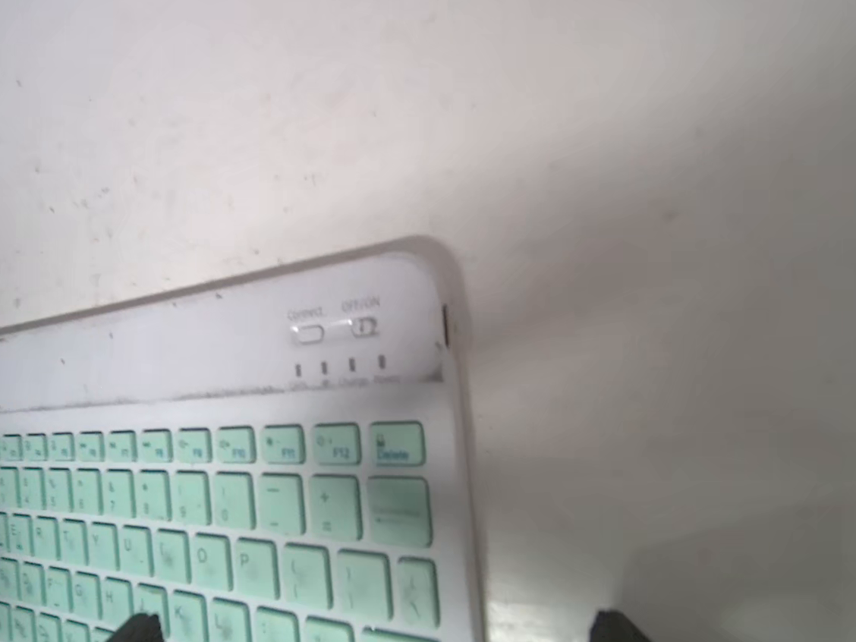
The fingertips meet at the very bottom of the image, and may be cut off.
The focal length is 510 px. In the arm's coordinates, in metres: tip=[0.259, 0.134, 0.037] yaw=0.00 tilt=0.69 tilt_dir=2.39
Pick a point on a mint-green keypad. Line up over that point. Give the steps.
Mint-green keypad: pixel (236, 437)
Where the gripper would land: (433, 587)
Gap right in the picture: about -0.060 m
Gap up in the picture: about 0.026 m
Picture right, in the arm's axes = (cos(yaw), sin(yaw)) = (cos(0.00), sin(0.00)) = (1.000, 0.000)
Picture up, in the arm's axes = (-sin(yaw), cos(yaw)) = (0.000, 1.000)
Move = gap right * picture right + gap up * picture up = -0.060 * (1.000, 0.000) + 0.026 * (0.000, 1.000) = (-0.060, 0.026) m
Target = tip + move = (0.259, 0.134) + (-0.060, 0.026) = (0.199, 0.160) m
Length of the move = sqrt((-0.060)^2 + 0.026^2) = 0.065 m
Already lined up (within 0.02 m)? 0.065 >= 0.02, so no
